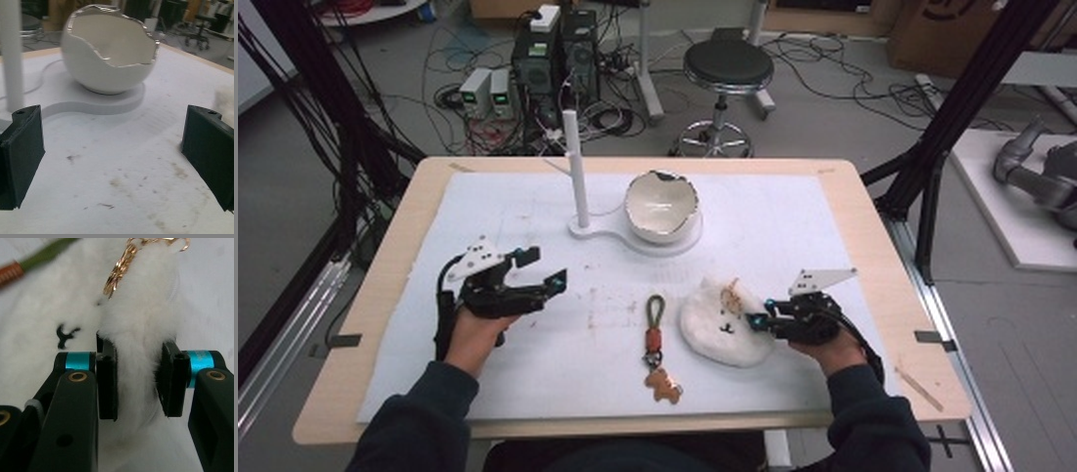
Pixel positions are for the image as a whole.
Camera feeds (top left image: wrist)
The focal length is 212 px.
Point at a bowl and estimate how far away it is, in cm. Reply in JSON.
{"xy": [109, 48], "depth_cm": 34.6}
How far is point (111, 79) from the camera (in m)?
0.27
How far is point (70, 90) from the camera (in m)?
0.31
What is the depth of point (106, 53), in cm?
34.7
